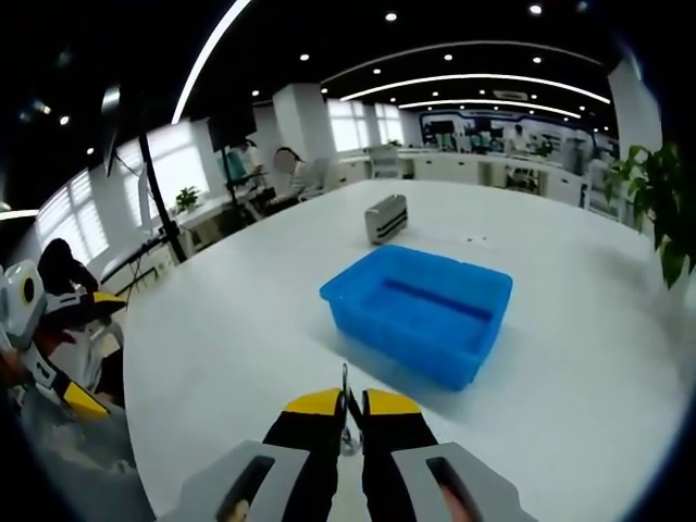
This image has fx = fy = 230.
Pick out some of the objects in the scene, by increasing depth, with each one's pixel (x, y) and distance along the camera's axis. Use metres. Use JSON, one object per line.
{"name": "blue plastic bin", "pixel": [439, 318], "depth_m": 0.235}
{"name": "gray box", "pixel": [387, 218], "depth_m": 0.407}
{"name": "computer monitor", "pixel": [231, 127], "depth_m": 1.342}
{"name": "white desk", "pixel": [200, 218], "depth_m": 1.701}
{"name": "office chair", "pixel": [314, 173], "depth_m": 2.117}
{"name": "green leafy plant", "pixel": [187, 199], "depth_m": 2.312}
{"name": "office chair", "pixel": [384, 159], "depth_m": 2.678}
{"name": "white desk", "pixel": [498, 179], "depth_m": 3.057}
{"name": "computer monitor", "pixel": [483, 124], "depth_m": 3.775}
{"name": "computer monitor", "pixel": [437, 127], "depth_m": 4.409}

